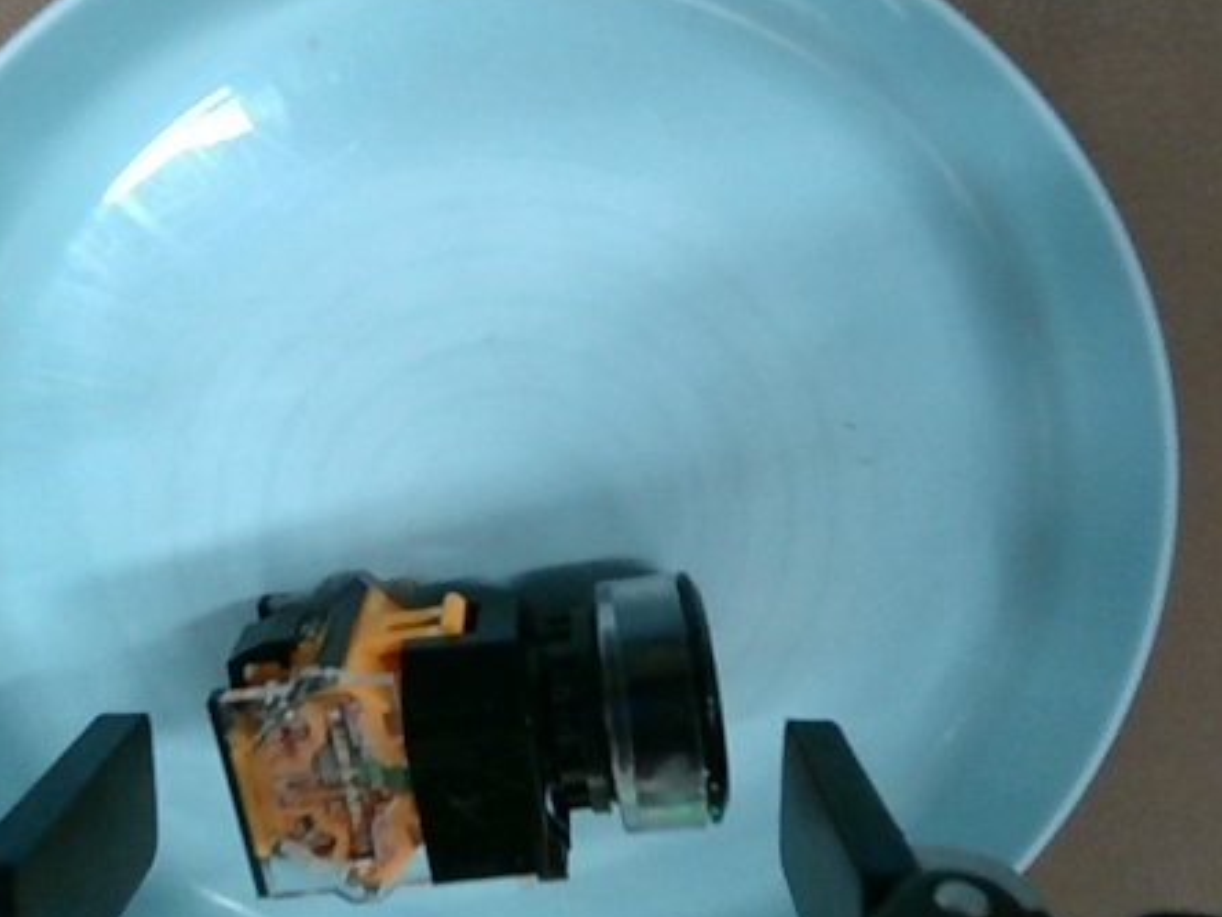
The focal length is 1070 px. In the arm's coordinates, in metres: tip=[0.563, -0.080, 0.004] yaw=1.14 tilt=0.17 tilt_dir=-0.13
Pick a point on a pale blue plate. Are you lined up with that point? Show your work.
Pale blue plate: pixel (474, 196)
Where the gripper would land: (467, 776)
Gap right in the image ≈ 0.003 m
Gap up in the image ≈ 0.088 m
Image right, in the arm's axes = (cos(yaw), sin(yaw)) = (cos(1.14), sin(1.14)) = (0.418, 0.909)
Image up, in the arm's axes = (-sin(yaw), cos(yaw)) = (-0.909, 0.418)
Move = gap right · image right + gap up · image up = 0.003 · (0.418, 0.909) + 0.088 · (-0.909, 0.418) = (-0.079, 0.040) m
New position = tip + move = (0.563, -0.080) + (-0.079, 0.040) = (0.484, -0.040) m
Length of the move = √((-0.079)² + 0.040²) = 0.089 m
Lined up (within 0.02 m)? 0.089 ≥ 0.02, so no
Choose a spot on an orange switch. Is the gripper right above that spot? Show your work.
Orange switch: pixel (466, 733)
Where the gripper would land: (467, 776)
Gap right in the image ≈ 0.001 m
Gap up in the image ≈ 0.022 m
Image right, in the arm's axes = (cos(yaw), sin(yaw)) = (cos(1.14), sin(1.14)) = (0.418, 0.909)
Image up, in the arm's axes = (-sin(yaw), cos(yaw)) = (-0.909, 0.418)
Move = gap right · image right + gap up · image up = 0.001 · (0.418, 0.909) + 0.022 · (-0.909, 0.418) = (-0.020, 0.010) m
New position = tip + move = (0.563, -0.080) + (-0.020, 0.010) = (0.543, -0.070) m
Length of the move = √((-0.020)² + 0.010²) = 0.022 m
Lined up (within 0.02 m)? 0.022 ≥ 0.02, so no
